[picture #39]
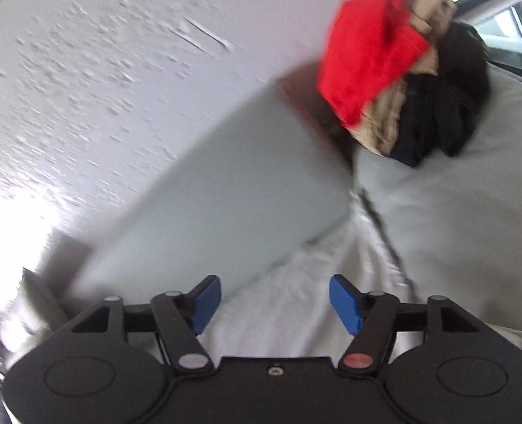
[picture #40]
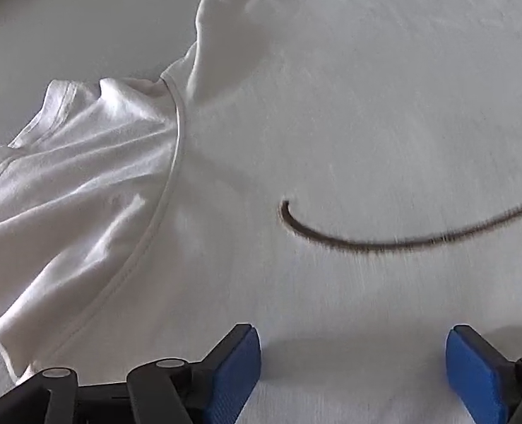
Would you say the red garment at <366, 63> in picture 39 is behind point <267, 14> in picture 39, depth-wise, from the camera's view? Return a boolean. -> False
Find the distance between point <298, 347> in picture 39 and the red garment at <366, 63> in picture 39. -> About 37.1 cm apart.
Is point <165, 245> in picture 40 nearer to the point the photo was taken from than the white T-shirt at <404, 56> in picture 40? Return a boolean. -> True
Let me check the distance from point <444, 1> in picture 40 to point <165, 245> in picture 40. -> It comes to 22.5 cm.
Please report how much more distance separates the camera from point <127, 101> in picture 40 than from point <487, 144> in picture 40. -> By about 6.6 cm.
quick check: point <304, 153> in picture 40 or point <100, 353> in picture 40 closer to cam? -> That would be point <100, 353> in picture 40.
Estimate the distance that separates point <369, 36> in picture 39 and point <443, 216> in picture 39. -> Estimated: 23.7 cm.
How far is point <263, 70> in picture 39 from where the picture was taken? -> Roughly 51.9 cm from the viewpoint.
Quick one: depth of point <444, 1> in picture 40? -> Close to 29.6 cm.
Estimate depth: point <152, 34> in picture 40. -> Close to 33.8 cm.
